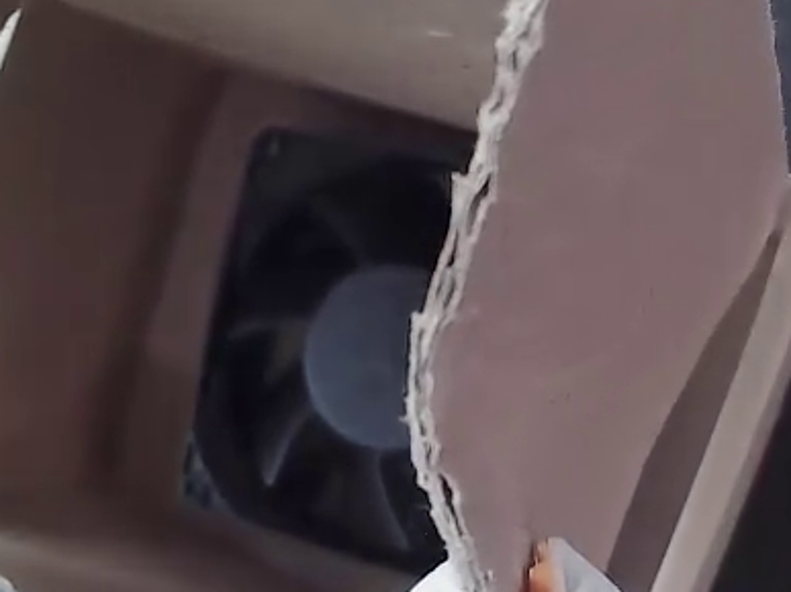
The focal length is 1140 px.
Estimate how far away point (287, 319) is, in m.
0.26
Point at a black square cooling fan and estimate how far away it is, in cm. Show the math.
Position in the image: (338, 370)
Edges: (309, 539), (375, 151)
Size in the image = sqrt((375 - 309)^2 + (539 - 151)^2) = 394 px
Real size: about 9.2 cm
Distance = focal length * real size / size in the image = 1140 * 9.2 / 394 = 26.6 cm
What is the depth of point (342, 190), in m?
0.25
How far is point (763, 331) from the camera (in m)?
0.17
